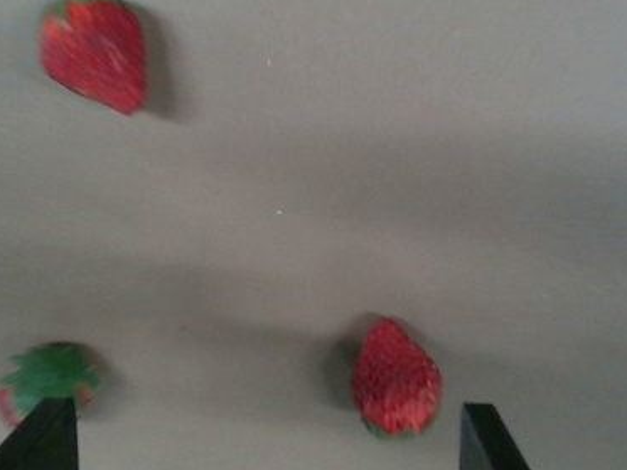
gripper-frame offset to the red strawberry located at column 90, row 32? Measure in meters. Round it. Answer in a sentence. The fingertips will meet the red strawberry located at column 90, row 32 after a gripper-frame move of 0.06 m to the left, 0.10 m up and 0.04 m forward.
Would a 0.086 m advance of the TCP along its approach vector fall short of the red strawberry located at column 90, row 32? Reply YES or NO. NO
